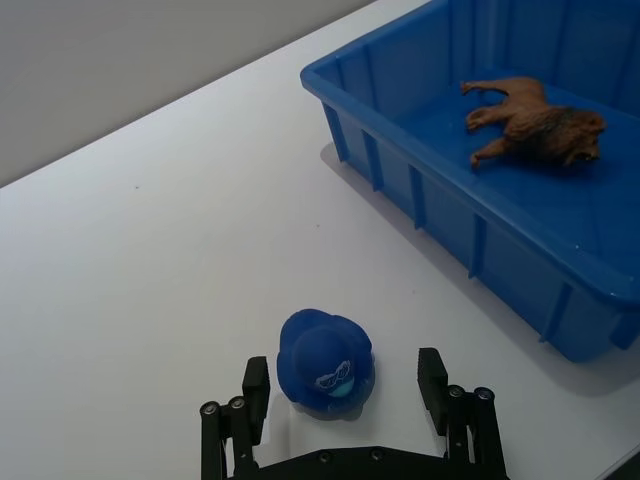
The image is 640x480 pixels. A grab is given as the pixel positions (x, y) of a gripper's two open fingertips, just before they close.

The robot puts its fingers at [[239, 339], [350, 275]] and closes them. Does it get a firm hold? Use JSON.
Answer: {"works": false, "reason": "misses"}

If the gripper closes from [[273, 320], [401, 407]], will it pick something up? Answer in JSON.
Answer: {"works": true}

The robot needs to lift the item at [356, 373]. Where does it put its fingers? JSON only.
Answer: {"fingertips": [[263, 404], [390, 330]]}

